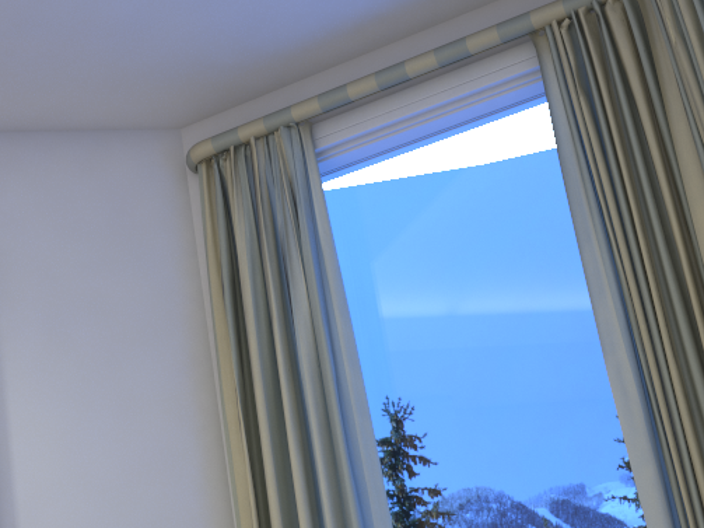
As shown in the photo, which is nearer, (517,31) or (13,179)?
(517,31)

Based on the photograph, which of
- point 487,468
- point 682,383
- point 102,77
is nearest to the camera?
point 682,383

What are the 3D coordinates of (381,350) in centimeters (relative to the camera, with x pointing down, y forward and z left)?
(21, 298, -7)

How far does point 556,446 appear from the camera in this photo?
2742 millimetres

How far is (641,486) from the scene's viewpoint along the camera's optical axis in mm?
2509

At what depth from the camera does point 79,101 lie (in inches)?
121

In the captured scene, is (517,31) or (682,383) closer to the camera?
(682,383)

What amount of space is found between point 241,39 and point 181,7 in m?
0.21

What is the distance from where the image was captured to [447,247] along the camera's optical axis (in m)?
2.97

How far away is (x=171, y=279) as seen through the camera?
3.13m

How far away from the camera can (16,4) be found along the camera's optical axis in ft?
8.67

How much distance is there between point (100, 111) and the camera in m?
3.14

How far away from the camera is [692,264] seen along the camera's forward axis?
8.63 feet

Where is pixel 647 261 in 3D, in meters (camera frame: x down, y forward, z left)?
(0.00, 2.63, -0.61)

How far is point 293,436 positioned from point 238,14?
37.9 inches

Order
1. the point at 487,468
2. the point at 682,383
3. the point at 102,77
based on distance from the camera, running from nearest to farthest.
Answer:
1. the point at 682,383
2. the point at 487,468
3. the point at 102,77

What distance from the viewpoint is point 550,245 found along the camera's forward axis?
9.39 ft

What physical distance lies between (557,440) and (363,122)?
895 mm

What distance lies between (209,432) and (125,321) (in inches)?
13.7

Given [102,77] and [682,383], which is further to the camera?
[102,77]

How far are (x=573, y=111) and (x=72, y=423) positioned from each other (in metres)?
1.35

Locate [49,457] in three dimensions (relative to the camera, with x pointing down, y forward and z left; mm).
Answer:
(456, 2867, 716)

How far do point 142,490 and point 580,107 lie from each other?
4.36 ft
